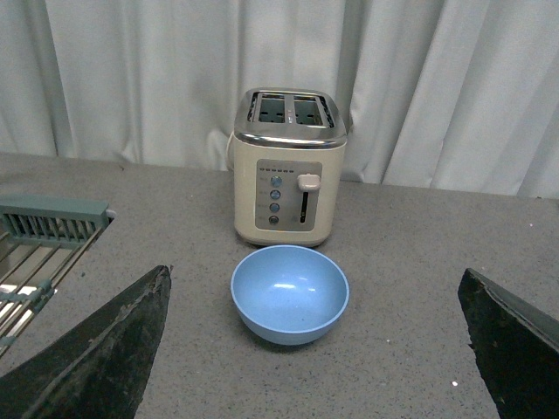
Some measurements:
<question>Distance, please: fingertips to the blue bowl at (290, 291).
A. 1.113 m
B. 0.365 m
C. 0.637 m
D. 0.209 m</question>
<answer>B</answer>
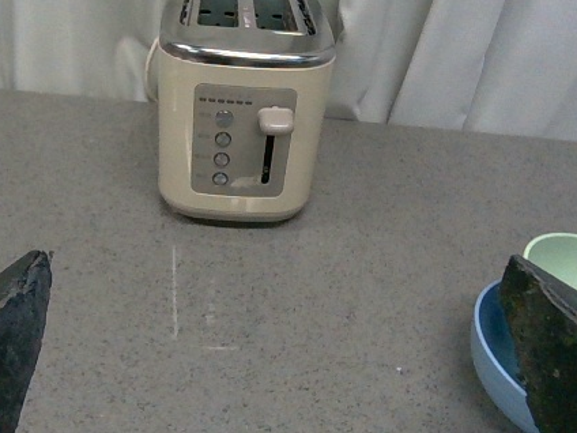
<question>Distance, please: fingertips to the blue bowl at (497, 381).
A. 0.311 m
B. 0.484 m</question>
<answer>A</answer>
